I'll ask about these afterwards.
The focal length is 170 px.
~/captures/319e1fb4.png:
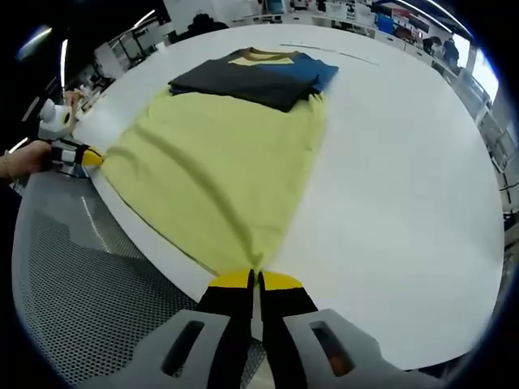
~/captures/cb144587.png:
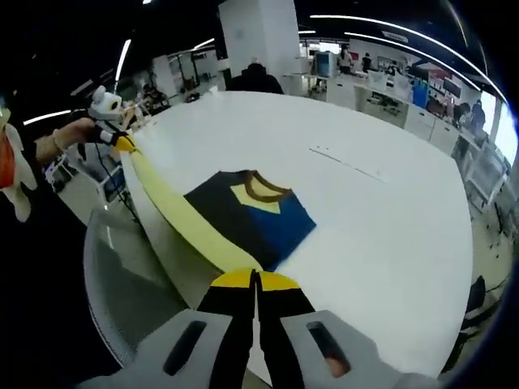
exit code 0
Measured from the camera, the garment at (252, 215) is 397 mm away.
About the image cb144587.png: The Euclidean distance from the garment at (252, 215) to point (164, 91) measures 6234 mm.
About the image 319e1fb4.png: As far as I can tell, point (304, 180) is 146 mm from the camera.
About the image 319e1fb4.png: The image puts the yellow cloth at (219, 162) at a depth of 167 mm.
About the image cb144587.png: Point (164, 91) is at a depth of 4449 mm.
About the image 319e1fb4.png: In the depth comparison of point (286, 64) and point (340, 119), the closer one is point (340, 119).
